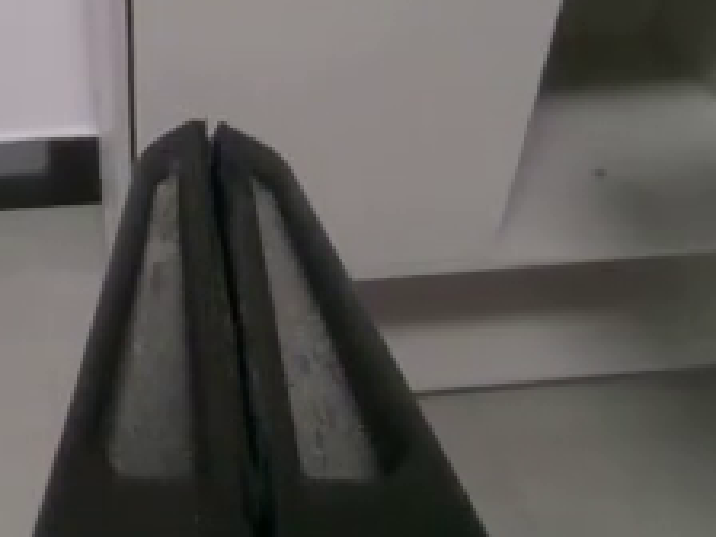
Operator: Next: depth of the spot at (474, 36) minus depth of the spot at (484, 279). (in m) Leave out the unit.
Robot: -0.227
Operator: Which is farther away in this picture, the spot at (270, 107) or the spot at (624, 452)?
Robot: spot at (624, 452)
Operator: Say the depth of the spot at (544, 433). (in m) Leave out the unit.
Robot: 0.784
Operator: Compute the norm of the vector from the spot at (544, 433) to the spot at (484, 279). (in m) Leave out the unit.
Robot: 0.116
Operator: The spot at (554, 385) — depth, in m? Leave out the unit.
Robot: 0.810
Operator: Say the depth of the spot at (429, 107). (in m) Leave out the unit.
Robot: 0.591
